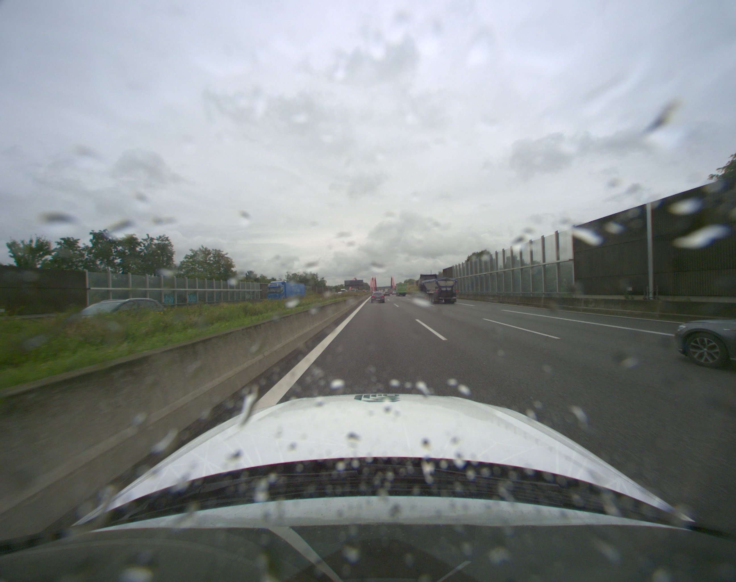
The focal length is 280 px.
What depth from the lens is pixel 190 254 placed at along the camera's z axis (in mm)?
53178

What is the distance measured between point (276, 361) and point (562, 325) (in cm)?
1121

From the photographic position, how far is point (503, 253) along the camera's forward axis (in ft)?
111

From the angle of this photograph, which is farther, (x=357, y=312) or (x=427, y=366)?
(x=357, y=312)

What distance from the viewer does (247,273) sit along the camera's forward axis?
78.0 m

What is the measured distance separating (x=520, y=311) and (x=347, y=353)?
51.6ft

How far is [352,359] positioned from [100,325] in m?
4.56

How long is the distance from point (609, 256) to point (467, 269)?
29.2 m

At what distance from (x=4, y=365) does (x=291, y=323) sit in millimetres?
4966

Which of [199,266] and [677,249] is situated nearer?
[677,249]

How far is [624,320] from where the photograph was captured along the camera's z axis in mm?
12758

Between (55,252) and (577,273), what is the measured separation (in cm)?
4649

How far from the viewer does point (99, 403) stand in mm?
2334

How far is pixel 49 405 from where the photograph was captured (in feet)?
6.48

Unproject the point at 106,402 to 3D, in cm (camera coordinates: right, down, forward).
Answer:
(-230, 96, 237)

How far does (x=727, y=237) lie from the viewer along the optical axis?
40.4 feet

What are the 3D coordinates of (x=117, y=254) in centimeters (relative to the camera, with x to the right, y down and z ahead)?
(-4828, -653, 5199)

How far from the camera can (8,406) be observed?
69.5 inches

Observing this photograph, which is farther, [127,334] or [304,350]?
[304,350]

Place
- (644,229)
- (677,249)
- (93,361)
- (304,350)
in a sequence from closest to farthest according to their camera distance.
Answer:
(93,361) → (304,350) → (677,249) → (644,229)

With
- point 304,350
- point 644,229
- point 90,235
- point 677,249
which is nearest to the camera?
point 304,350

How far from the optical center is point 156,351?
9.92 ft

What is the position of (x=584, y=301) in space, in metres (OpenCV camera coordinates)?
(14.42, 0.80, 18.76)
